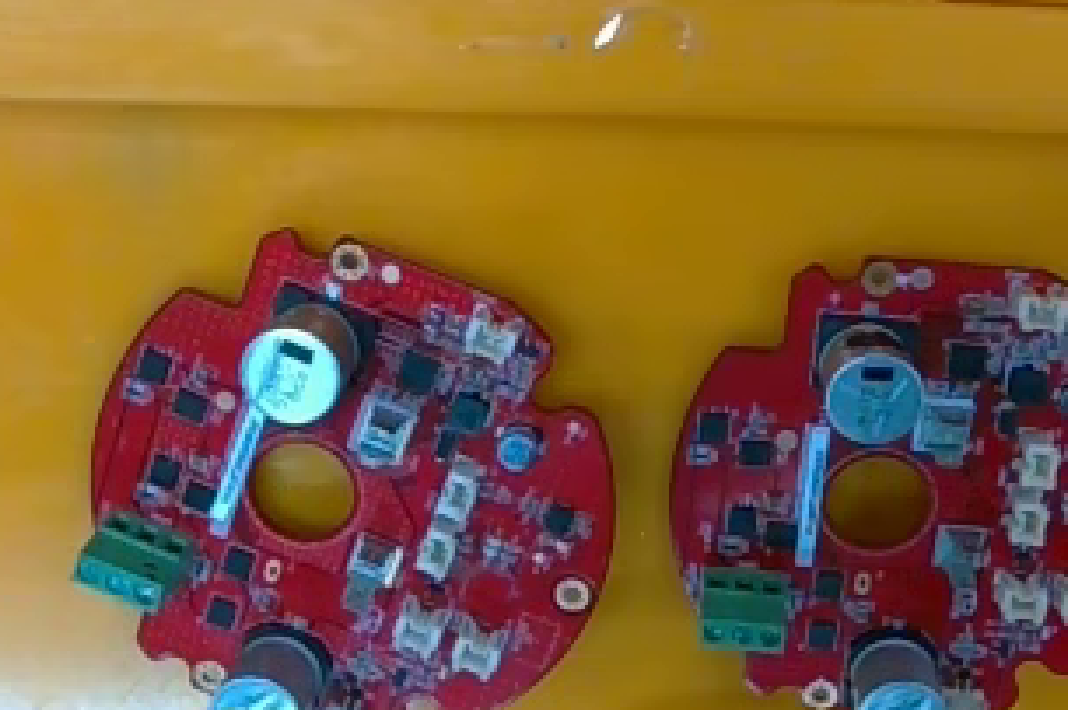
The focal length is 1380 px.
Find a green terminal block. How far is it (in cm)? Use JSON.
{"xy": [134, 561], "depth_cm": 23.8}
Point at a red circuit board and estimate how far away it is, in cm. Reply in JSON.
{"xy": [530, 561], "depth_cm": 23.9}
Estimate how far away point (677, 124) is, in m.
0.227
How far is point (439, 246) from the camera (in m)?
0.232
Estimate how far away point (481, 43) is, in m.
0.157
